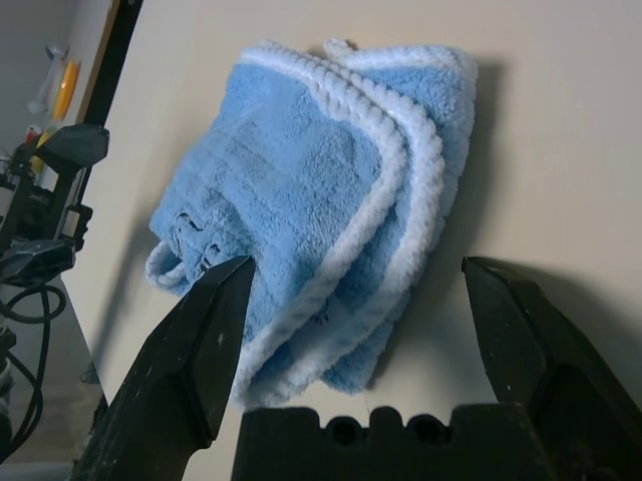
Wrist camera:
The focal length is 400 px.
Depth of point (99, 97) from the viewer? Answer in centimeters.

83.1 cm.

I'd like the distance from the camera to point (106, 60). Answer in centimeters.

81.4 cm.

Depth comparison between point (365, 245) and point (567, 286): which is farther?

Point (365, 245).

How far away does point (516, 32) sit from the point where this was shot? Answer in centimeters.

12.2 cm.

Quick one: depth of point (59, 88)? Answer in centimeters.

99.8 cm.

